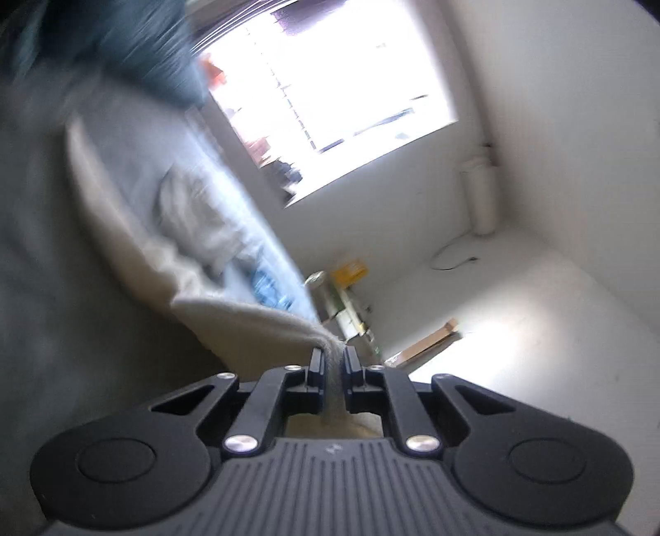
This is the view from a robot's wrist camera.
> How far does the point at (156,92) lie from the point of view of this shot? Use feet.
The depth is 2.6 feet.
> What's the camera depth reading for the point at (520,344)? Use feet.
It's roughly 6.6 feet from the lens.
> How far into the scene is the point at (480,159), counting from the camera? Use feet.
I'd say 8.3 feet.
